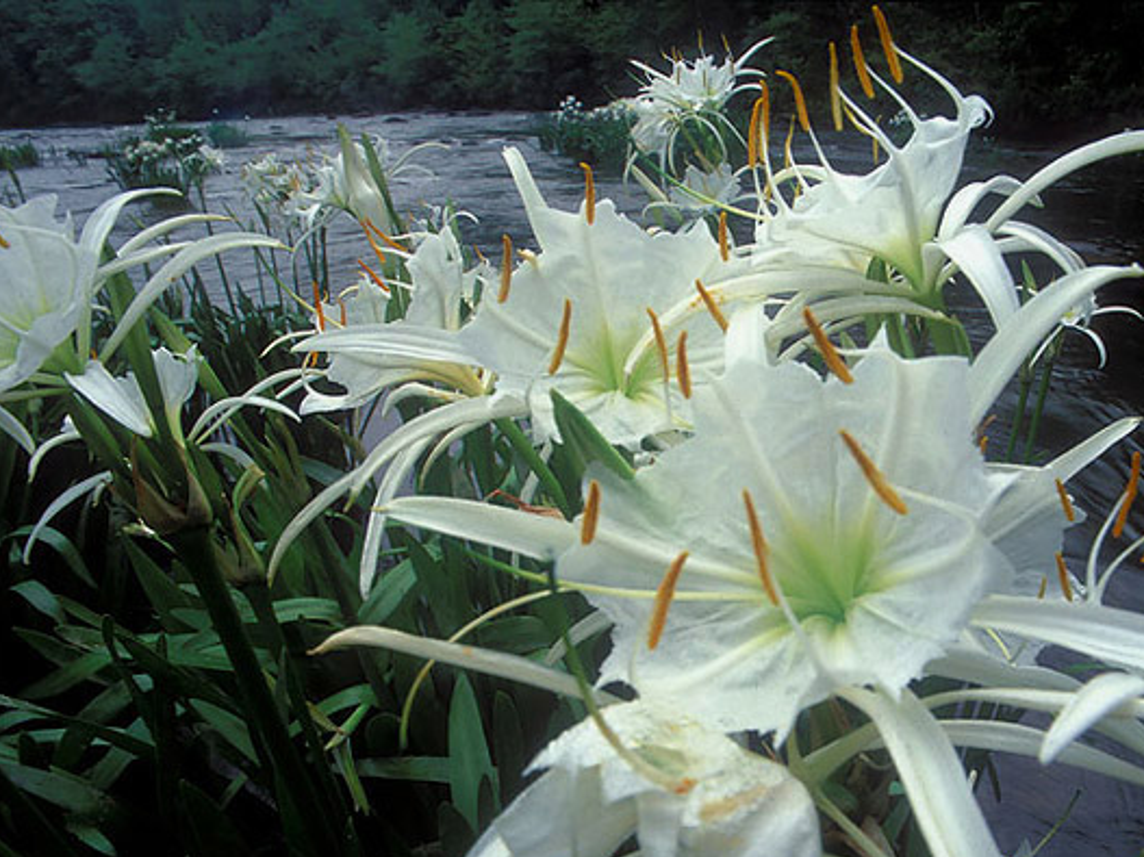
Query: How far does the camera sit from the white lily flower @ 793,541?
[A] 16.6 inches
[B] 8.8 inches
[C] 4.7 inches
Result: B
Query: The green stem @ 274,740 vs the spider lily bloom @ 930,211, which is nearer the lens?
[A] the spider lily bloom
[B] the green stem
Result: A
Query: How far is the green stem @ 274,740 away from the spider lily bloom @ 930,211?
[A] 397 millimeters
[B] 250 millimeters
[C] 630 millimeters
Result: B
